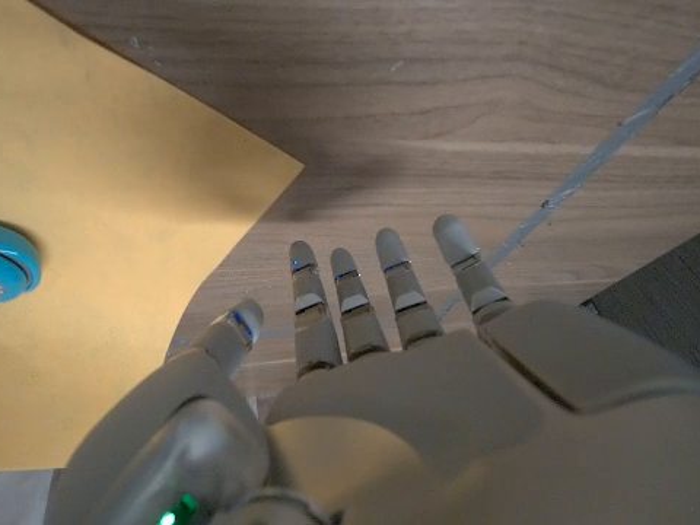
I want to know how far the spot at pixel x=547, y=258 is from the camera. 13.2 in.
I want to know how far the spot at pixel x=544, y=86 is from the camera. 7.1 in.
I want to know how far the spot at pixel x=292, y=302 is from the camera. 11.9 in.
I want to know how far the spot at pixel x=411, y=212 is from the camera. 9.3 in.
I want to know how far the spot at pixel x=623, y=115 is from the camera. 8.3 in.
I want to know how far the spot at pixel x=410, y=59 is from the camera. 6.0 in.
